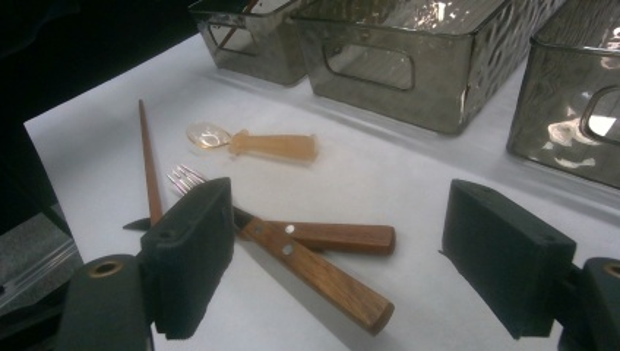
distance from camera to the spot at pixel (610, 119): 18.9 cm.
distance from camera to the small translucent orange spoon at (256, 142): 27.1 cm.
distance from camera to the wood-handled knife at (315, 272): 15.7 cm.
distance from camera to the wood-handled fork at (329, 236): 18.6 cm.
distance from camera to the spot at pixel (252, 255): 20.2 cm.
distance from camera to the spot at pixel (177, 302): 6.6 cm.
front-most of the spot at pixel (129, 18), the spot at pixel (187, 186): The spot at pixel (187, 186).
